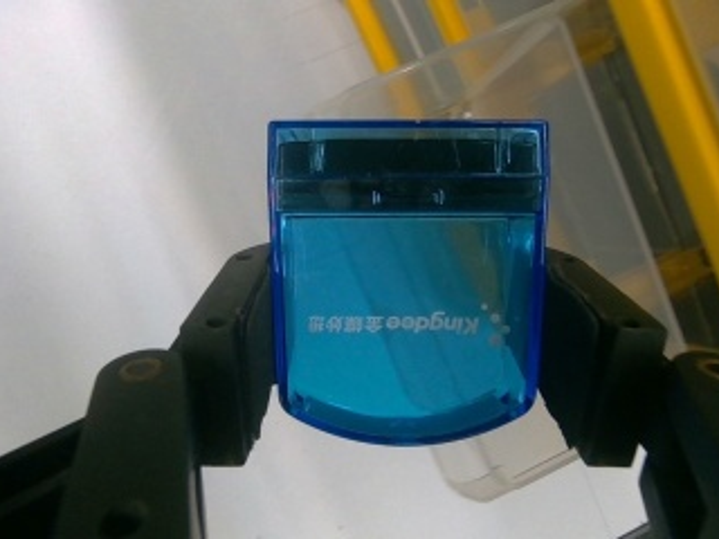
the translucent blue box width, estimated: 48 mm
